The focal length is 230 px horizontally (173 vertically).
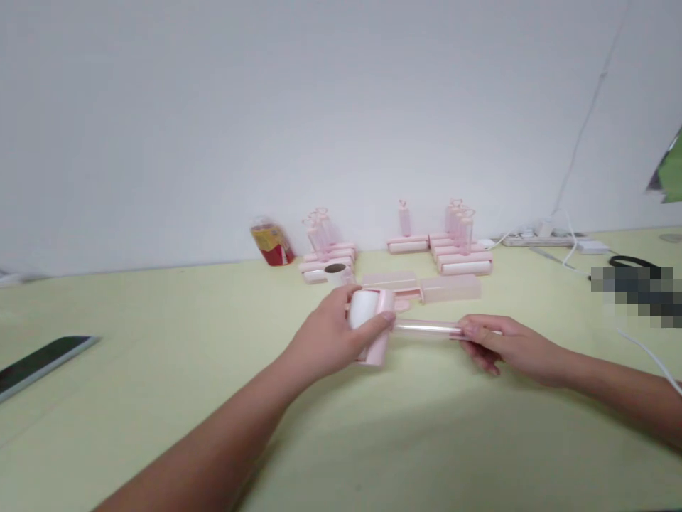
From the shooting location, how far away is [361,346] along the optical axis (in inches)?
9.56

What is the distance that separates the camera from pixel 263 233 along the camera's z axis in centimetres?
66.6

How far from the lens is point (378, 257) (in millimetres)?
900

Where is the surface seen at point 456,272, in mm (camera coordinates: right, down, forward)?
(243, 48, 448)

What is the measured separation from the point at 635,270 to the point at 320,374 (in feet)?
2.509

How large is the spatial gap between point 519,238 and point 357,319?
1.811ft

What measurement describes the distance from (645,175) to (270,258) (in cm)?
103.2

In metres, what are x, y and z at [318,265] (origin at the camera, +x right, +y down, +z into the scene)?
(-0.047, 0.029, 0.556)

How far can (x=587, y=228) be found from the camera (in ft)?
1.602

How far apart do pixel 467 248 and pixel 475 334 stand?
11.69 inches

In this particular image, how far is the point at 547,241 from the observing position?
0.510m

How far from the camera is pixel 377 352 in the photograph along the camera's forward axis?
0.261 m

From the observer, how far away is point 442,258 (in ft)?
1.518

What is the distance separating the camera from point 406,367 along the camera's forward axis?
11.48 inches

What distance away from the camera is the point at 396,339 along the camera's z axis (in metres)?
0.334

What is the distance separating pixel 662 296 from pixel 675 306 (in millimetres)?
36

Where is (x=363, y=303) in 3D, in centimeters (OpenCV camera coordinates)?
(3.0, 8.0, 29.8)
